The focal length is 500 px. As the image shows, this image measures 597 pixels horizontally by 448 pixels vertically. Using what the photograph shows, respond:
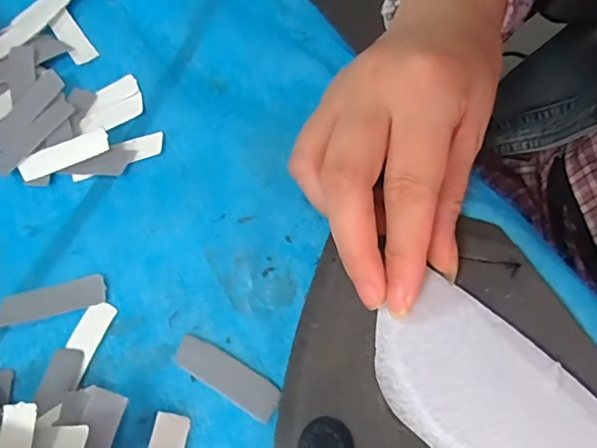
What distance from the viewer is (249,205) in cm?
22.2

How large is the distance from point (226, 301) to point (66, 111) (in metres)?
0.132

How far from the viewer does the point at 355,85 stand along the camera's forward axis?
19.1 centimetres

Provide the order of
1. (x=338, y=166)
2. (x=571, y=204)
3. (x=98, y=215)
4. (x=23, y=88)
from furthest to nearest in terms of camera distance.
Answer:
(x=571, y=204), (x=23, y=88), (x=98, y=215), (x=338, y=166)

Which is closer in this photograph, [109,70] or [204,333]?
[204,333]

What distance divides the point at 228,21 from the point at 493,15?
0.135 m

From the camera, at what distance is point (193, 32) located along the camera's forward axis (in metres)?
0.273

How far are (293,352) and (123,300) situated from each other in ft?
0.249

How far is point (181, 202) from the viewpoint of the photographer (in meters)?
0.227

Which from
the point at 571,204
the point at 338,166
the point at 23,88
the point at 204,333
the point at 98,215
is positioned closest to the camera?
the point at 338,166

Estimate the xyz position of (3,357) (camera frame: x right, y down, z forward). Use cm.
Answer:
(-12.2, 5.5, 20.4)

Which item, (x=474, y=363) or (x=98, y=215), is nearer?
(x=474, y=363)

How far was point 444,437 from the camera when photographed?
6.83 inches

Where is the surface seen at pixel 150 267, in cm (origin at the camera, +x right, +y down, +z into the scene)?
(-6.4, 1.9, 21.6)

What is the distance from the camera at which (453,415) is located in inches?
6.93

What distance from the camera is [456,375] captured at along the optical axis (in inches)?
7.19

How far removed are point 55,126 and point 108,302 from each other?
0.319 ft

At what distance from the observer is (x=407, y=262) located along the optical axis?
0.187 m

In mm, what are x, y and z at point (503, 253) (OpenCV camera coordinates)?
(83, 12, 207)

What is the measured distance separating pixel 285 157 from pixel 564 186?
0.767 ft

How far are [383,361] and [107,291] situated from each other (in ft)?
0.388

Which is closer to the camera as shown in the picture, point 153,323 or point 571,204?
point 153,323

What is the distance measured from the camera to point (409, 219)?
18.2 centimetres
